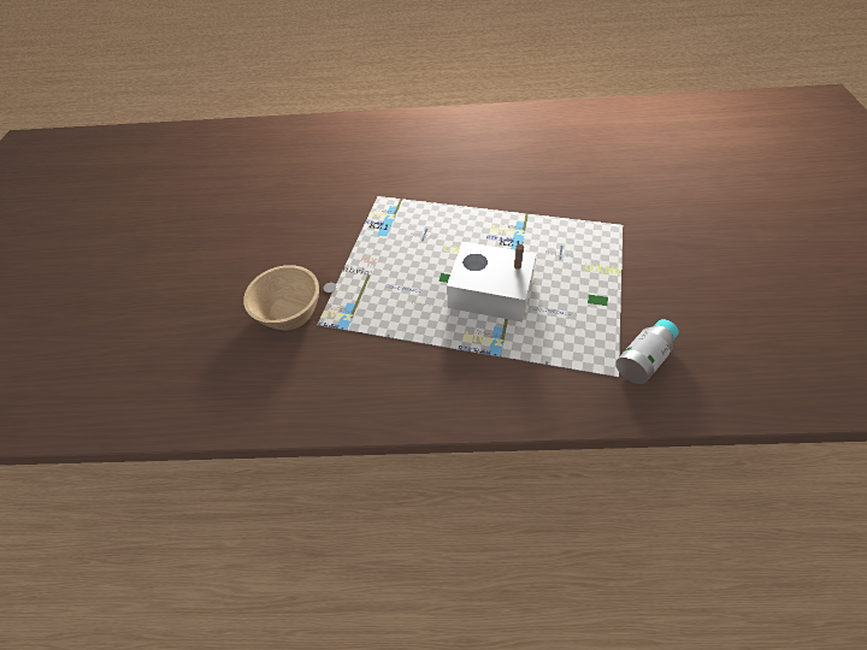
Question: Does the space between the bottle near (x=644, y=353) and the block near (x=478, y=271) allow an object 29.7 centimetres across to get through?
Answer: No

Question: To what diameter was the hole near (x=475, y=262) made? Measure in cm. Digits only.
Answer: 3.7

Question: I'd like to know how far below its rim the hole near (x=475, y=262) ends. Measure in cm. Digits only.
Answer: 1.8

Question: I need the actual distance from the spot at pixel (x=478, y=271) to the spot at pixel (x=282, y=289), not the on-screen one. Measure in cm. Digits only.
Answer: 30.3

